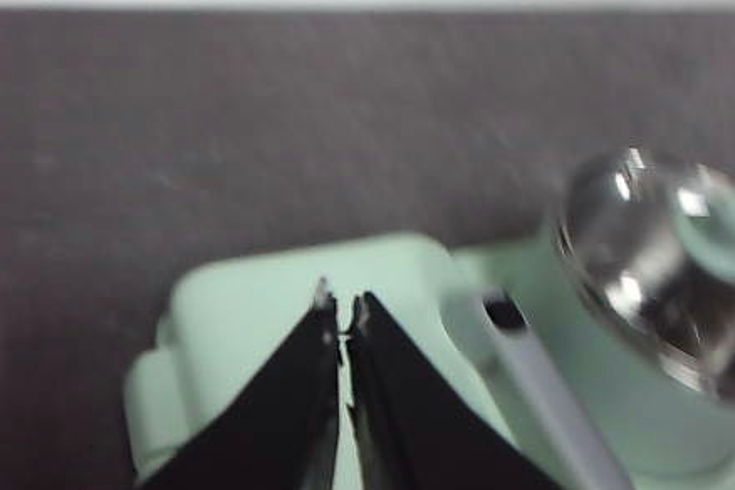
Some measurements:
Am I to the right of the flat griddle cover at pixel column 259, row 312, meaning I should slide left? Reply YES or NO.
YES
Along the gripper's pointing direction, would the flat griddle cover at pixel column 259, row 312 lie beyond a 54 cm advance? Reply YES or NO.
NO
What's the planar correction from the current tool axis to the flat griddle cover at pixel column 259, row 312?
4.5 cm to the left, 14.4 cm down
